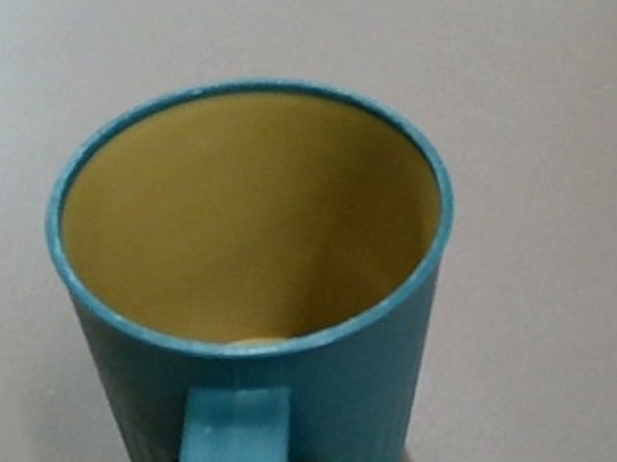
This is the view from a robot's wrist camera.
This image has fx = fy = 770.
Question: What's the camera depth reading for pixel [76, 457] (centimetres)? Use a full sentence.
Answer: Looking through the camera, pixel [76, 457] is about 23.3 centimetres away.

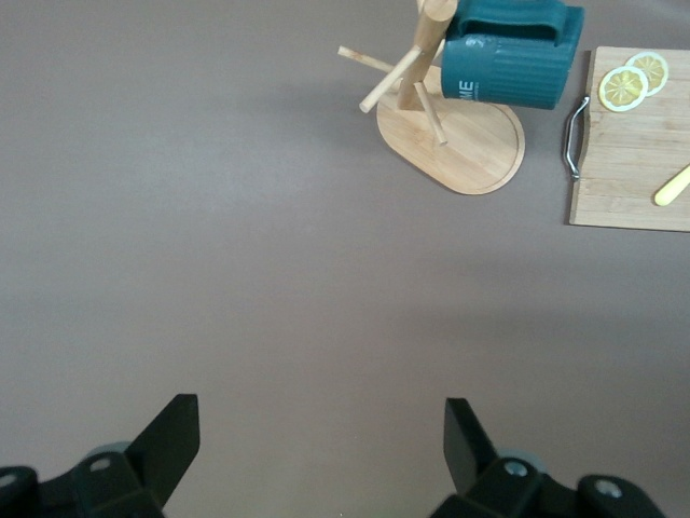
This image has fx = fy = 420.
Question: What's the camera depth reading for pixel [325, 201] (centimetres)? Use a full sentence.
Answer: Looking through the camera, pixel [325, 201] is about 61.2 centimetres away.

